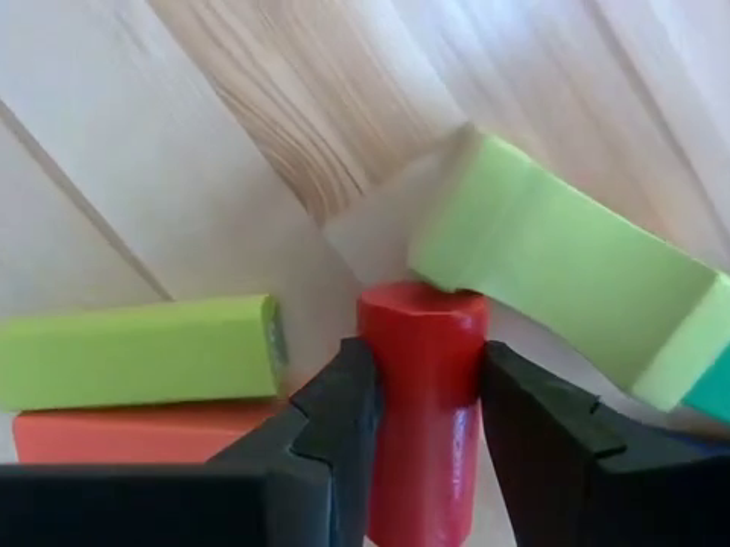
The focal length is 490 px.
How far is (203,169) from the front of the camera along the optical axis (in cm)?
11.2

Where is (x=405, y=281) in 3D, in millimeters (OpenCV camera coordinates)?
(9, 2, 107)

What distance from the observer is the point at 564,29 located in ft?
0.32

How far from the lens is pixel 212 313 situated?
11.2 cm

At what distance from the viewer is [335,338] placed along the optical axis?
0.12 m

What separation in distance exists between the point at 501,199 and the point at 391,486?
0.06 meters

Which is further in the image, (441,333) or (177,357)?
(177,357)

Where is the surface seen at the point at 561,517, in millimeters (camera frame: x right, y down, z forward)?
(26, 33, 64)

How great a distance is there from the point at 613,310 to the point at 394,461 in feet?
0.17

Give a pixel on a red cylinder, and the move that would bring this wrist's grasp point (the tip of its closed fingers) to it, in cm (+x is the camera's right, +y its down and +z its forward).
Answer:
(418, 398), offset (-0.4, 0.5, -1.3)

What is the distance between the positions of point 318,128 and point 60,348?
7.8 centimetres

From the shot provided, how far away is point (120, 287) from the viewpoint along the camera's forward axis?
122 mm

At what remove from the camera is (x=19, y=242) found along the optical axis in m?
0.12

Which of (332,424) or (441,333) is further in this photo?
(441,333)

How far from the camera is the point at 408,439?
0.326 feet

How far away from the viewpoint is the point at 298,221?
0.371 feet

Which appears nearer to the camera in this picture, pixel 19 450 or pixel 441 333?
pixel 441 333

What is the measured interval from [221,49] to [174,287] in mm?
56
